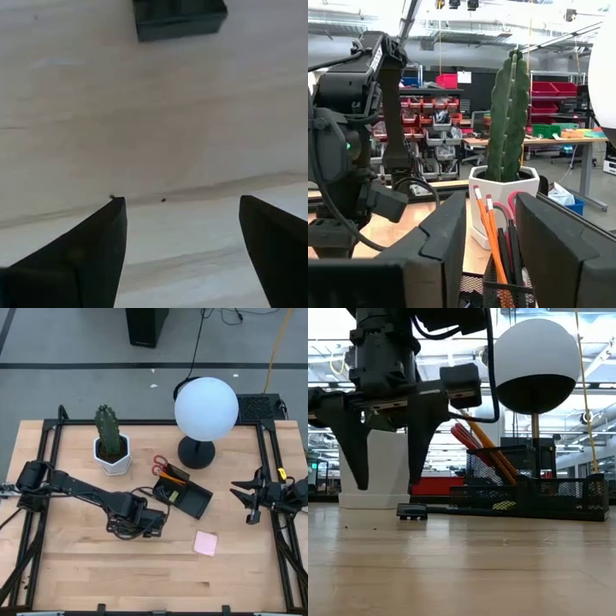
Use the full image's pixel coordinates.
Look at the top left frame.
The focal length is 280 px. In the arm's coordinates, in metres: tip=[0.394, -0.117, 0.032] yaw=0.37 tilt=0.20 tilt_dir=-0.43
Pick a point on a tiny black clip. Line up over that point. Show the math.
Tiny black clip: pixel (179, 20)
Going straight down, the gripper lands at: (167, 164)
Error right in the picture ≈ 0.003 m
Error up in the picture ≈ 0.065 m
Picture right, in the arm's axes = (cos(yaw), sin(yaw)) = (cos(0.37), sin(0.37)) = (0.932, 0.362)
Picture up, in the arm's axes = (-sin(yaw), cos(yaw)) = (-0.362, 0.932)
Move = error right × picture right + error up × picture up = 0.003 × (0.932, 0.362) + 0.065 × (-0.362, 0.932) = (-0.021, 0.062) m
New position = tip + move = (0.394, -0.117) + (-0.021, 0.062) = (0.373, -0.055) m
Distance to move = √((-0.021)² + 0.062²) = 0.065 m
Lined up before the move (within 0.02 m)? 0.065 ≥ 0.02, so no
